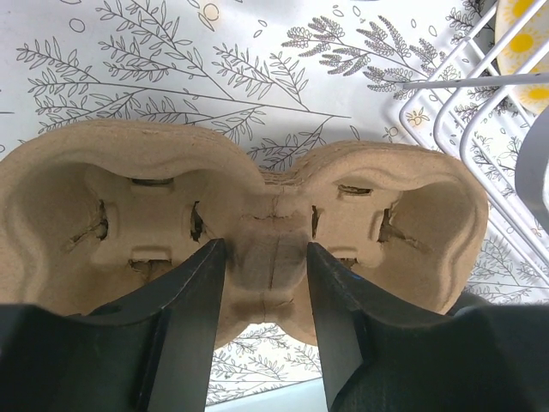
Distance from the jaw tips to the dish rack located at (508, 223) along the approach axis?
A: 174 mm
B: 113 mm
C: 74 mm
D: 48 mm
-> C: 74 mm
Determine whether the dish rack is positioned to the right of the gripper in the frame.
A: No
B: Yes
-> B: Yes
